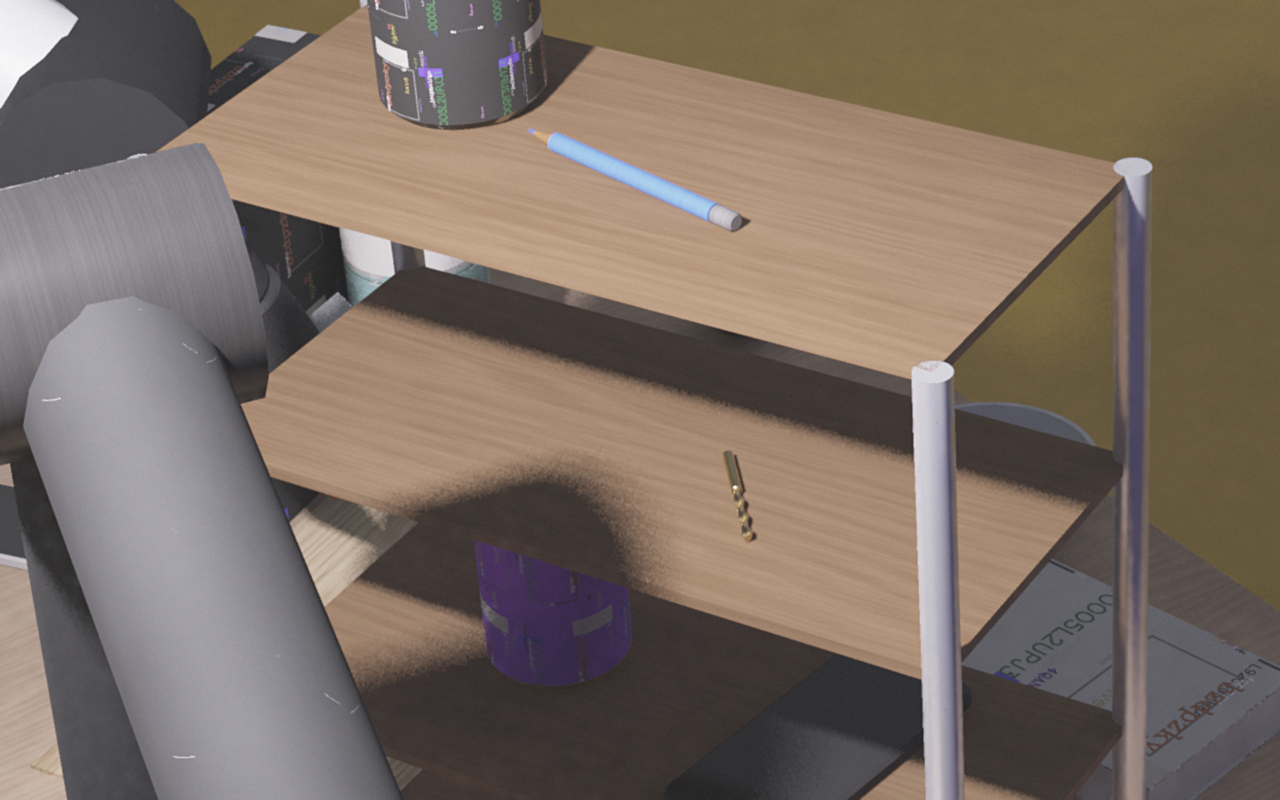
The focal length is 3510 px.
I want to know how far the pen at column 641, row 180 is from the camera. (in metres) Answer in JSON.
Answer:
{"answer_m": 1.55}
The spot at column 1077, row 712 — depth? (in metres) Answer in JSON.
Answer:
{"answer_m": 1.71}
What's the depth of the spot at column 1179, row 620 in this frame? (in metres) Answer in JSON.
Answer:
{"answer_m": 1.98}
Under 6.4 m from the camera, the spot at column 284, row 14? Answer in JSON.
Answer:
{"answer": true}
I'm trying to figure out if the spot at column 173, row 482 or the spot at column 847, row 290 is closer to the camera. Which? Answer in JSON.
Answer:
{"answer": "spot at column 173, row 482"}
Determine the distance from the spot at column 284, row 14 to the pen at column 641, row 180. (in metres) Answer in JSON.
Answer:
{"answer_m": 3.01}
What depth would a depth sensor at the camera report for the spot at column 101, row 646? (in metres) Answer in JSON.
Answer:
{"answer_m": 1.36}
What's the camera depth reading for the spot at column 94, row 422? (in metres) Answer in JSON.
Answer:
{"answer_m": 1.21}
